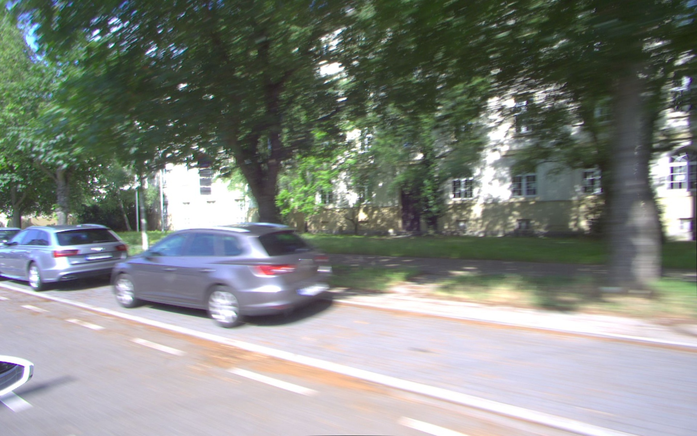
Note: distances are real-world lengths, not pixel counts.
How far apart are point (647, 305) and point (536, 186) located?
1986 cm

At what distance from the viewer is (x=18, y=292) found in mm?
8169

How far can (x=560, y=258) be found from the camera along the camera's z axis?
10460mm

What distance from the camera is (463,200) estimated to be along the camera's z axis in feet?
83.7

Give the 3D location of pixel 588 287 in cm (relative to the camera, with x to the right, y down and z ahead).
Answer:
(408, 103, 608)

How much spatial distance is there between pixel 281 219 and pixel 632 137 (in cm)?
2584

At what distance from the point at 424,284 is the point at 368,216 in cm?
2188

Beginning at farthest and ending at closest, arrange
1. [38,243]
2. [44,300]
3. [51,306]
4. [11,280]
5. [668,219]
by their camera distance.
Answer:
[668,219]
[11,280]
[38,243]
[44,300]
[51,306]

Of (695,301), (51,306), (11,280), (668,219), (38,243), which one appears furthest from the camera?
(668,219)

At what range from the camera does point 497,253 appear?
1225cm

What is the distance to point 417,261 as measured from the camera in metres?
10.8

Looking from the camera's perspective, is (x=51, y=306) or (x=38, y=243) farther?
(x=38, y=243)

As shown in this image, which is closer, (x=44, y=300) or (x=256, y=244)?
(x=256, y=244)

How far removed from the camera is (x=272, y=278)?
492cm

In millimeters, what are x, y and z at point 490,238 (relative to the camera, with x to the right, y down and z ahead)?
(8487, 818, 21312)

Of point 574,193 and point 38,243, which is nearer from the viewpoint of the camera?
point 38,243

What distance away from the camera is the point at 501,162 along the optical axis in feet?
78.6

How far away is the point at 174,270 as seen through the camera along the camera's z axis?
5.70 metres

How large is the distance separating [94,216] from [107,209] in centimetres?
570

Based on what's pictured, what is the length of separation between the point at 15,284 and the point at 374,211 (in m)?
22.8

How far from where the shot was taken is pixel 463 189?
84.3ft

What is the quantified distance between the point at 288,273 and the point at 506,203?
72.1ft

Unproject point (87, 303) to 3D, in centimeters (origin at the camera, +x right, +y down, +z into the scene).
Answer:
(-508, 147, 692)
